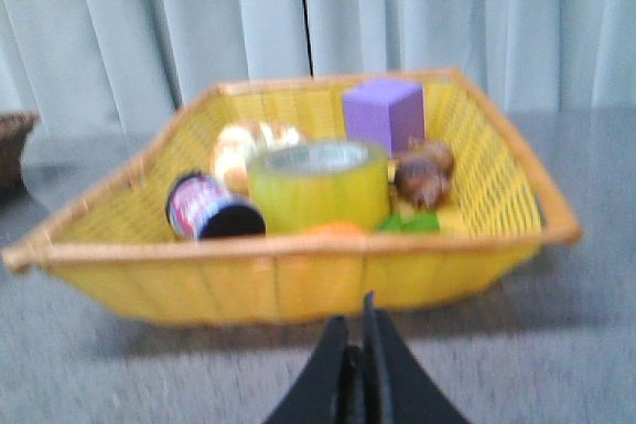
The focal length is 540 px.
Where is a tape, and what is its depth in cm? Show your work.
Location: (324, 181)
Edges: (250, 189), (387, 183)
Apparent size = sqrt((387 - 250)**2 + (189 - 183)**2) = 137 px
Physical size ~ 10.1 cm
Depth = focal length * physical size / apparent size = 540 * 10.1 / 137 = 39.8 cm
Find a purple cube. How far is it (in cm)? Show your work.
Location: (383, 109)
Edges: (345, 115), (423, 115)
Apparent size = 423 - 345 = 78 px
Physical size ~ 8.0 cm
Depth = focal length * physical size / apparent size = 540 * 8.0 / 78 = 55.4 cm
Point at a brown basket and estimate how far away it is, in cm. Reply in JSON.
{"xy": [18, 125], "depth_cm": 56.6}
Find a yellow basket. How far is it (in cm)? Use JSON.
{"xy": [302, 286], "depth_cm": 28.5}
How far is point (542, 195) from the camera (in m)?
0.303
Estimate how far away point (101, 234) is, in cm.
33.8
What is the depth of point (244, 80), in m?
0.770
